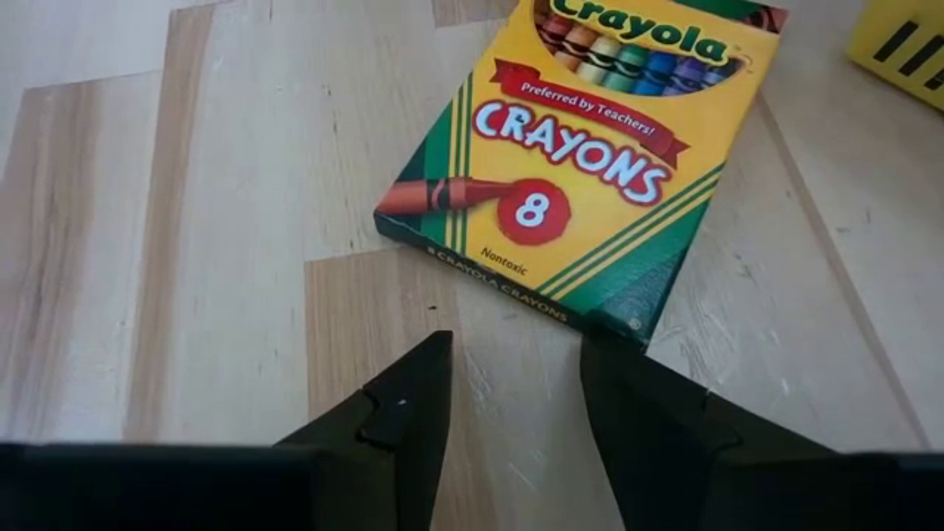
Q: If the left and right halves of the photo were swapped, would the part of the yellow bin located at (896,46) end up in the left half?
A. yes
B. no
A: A
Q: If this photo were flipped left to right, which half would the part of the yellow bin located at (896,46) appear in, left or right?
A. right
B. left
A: B
